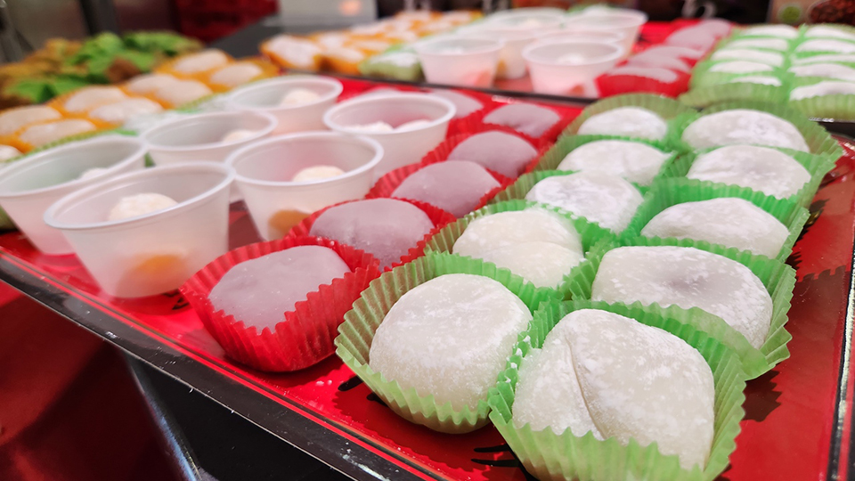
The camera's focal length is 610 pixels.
Operator: What width must the gripper clear to close on the clear plastic cup at 151,233, in cm? Just the number.
Robot: 6.1
Operator: Can you estimate how long the powdered white mochi at 620,386 is, in cm? Just the number.
Robot: 4.8
Operator: What width must the gripper clear to close on the red paper cupcake liner at 297,323, in cm? Just the number.
Robot: 5.7
Operator: The white mochi at 688,285 — depth, in cm? Just the number.
Robot: 17.9
Operator: How far into the scene is the red paper cupcake liner at 297,323, counting from the camera, in cm? Just the number.
Robot: 18.3
Operator: Which is closest to the camera between the powdered white mochi at 620,386 and the pleated paper liner at 376,314?
Robot: powdered white mochi
Operator: For the log: distance between the powdered white mochi at 620,386 and the white mochi at 688,285, in cm? Just the number.
Robot: 4.8
